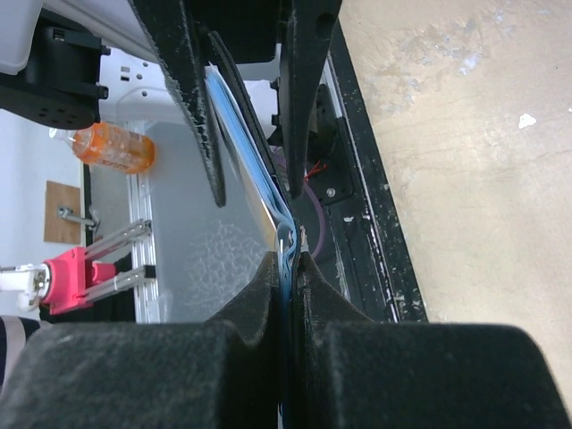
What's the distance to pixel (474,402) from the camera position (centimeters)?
approximately 3.0 centimetres
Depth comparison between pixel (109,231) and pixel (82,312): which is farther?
pixel (109,231)
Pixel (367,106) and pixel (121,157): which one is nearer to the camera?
pixel (367,106)
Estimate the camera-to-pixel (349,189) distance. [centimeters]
approximately 53.0 centimetres
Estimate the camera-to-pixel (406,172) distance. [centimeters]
approximately 48.9 centimetres
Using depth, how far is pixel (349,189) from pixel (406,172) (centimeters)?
approximately 8.7 centimetres
